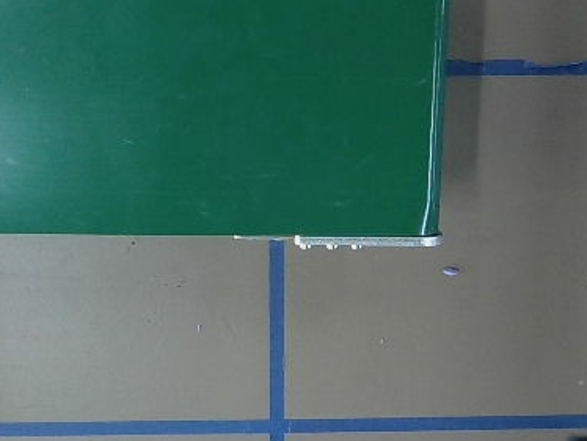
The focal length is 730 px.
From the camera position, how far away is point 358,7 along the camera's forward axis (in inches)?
14.54

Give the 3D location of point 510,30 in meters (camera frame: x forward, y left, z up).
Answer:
(0.445, -0.134, 0.118)

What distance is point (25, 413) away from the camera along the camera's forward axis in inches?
19.74

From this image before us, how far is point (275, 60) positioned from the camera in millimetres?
376

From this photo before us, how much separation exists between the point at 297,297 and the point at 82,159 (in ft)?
0.57

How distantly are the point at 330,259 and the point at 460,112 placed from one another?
0.13 m

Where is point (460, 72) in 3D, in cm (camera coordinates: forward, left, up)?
(45.1, -10.4, 9.2)

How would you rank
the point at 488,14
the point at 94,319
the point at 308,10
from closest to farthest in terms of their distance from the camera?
the point at 308,10 → the point at 488,14 → the point at 94,319

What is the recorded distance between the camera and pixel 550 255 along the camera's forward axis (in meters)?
0.48

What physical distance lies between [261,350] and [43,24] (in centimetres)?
25.0

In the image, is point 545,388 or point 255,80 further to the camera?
point 545,388

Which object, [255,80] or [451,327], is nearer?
[255,80]

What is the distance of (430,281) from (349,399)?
10.0 centimetres

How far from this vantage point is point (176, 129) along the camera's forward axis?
15.08 inches

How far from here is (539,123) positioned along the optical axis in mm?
460

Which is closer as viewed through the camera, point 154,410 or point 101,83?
point 101,83

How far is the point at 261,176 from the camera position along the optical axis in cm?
38.9

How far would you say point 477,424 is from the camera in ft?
1.68

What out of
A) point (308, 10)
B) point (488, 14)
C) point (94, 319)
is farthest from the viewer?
point (94, 319)

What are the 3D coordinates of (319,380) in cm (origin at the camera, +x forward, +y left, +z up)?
(50.0, -1.8, -10.9)

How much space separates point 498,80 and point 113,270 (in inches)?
10.84

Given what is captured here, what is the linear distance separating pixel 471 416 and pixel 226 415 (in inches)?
6.65

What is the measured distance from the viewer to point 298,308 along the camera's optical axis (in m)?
0.49
